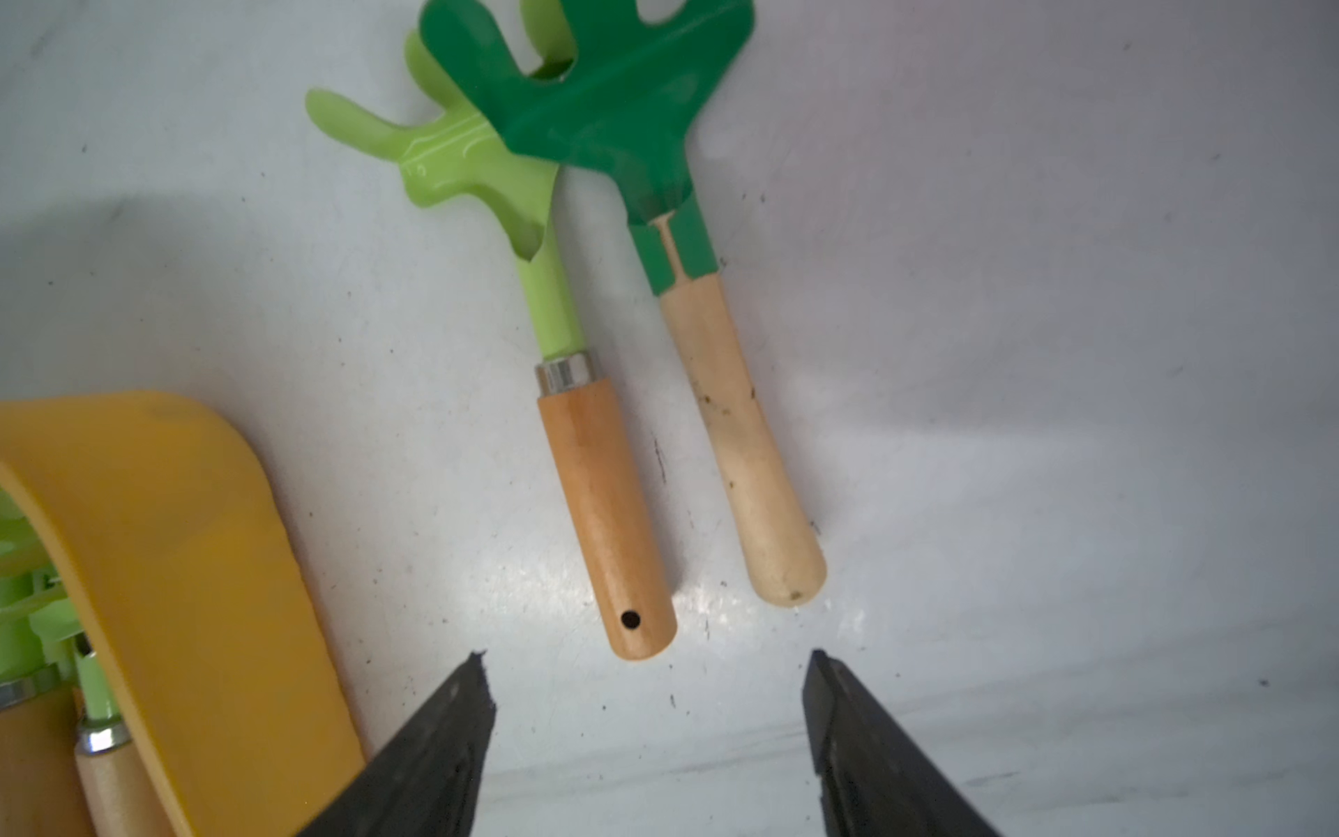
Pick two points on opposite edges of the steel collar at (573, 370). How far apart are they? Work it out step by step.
Physical size ≈ 1.6 cm
Edge pixels: (539, 381), (595, 364)
Apparent size = √((595 − 539)² + (381 − 364)²) = 59 px
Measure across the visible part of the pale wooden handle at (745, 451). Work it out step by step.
Physical size ≈ 10.1 cm
Edge pixels: (662, 218), (800, 604)
Apparent size = √((800 − 662)² + (604 − 218)²) = 410 px
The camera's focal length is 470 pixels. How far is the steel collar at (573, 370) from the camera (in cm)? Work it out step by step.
Depth = focal length × physical size ÷ apparent size = 470 × 1.6 ÷ 59 = 12.7 cm
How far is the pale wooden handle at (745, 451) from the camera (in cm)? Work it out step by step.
Depth = focal length × physical size ÷ apparent size = 470 × 10.1 ÷ 410 = 11.6 cm
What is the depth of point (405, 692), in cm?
19.2
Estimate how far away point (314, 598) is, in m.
0.190
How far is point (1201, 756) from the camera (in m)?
0.140
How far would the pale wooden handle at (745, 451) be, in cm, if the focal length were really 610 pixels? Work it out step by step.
Depth = focal length × physical size ÷ apparent size = 610 × 10.1 ÷ 410 = 15.0 cm
